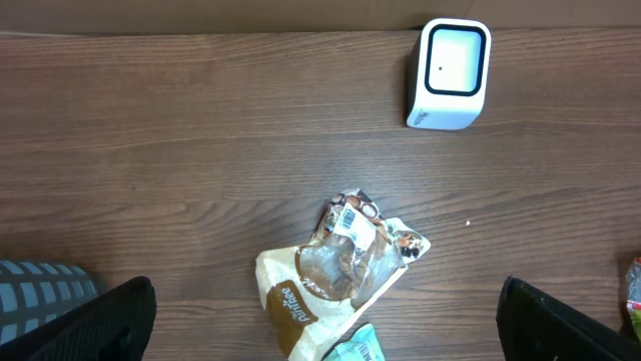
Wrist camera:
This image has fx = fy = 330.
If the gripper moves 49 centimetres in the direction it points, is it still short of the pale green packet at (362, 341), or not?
Nope
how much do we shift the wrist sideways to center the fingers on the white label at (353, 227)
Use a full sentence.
With respect to the gripper tips, the lateral displacement of the white label at (353, 227) is 3.8 centimetres to the right.
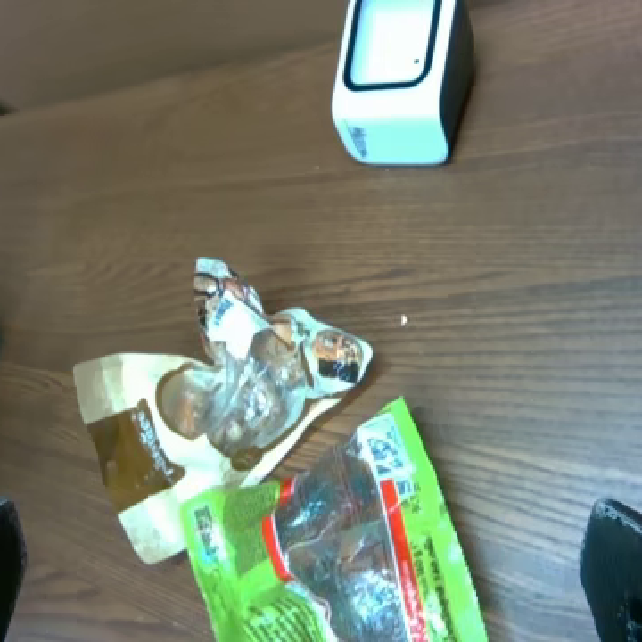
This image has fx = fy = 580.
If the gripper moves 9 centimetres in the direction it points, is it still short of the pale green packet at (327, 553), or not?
Yep
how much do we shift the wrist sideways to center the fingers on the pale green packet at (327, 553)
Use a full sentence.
With respect to the gripper tips, the lateral displacement of the pale green packet at (327, 553) is 1.5 centimetres to the right.
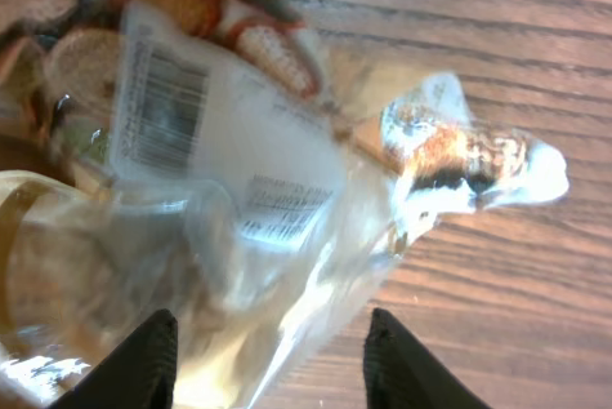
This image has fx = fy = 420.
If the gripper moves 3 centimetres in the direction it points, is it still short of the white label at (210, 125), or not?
Yep
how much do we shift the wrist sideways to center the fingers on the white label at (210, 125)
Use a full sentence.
With respect to the gripper tips, the lateral displacement of the white label at (210, 125) is 1.7 centimetres to the left.
